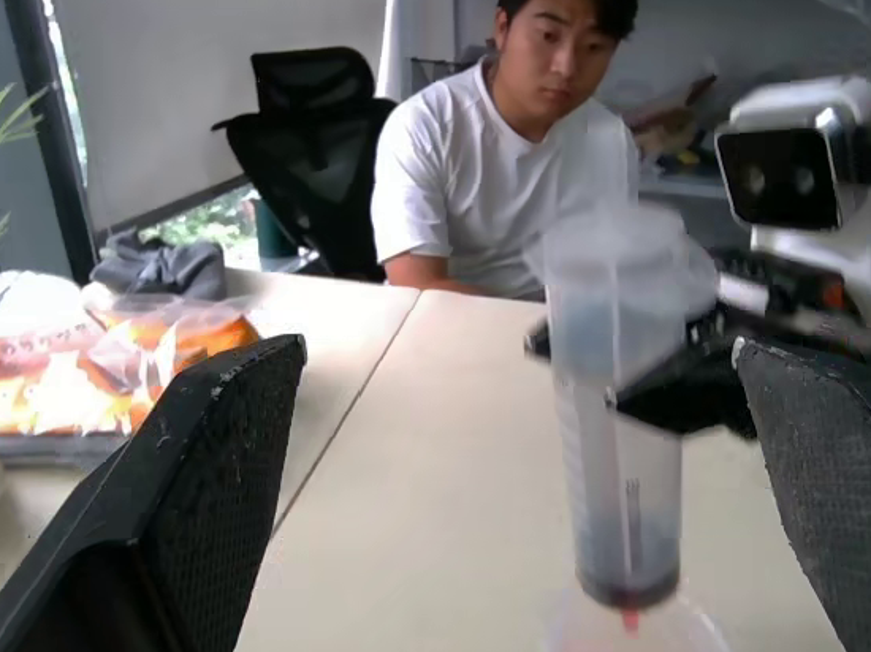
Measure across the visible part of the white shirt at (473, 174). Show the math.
Physical size: about 35.6 cm
Edge pixels: (379, 148), (584, 206)
Size in the image = sqrt((584 - 379)^2 + (206 - 148)^2) = 213 px
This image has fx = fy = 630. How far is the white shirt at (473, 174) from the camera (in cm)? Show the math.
Distance = focal length * physical size / size in the image = 630 * 35.6 / 213 = 105.3 cm
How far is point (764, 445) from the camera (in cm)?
9.5
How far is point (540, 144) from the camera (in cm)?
100.3
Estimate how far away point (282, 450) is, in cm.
9.2
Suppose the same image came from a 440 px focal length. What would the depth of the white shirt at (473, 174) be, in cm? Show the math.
Distance = focal length * physical size / size in the image = 440 * 35.6 / 213 = 73.5 cm
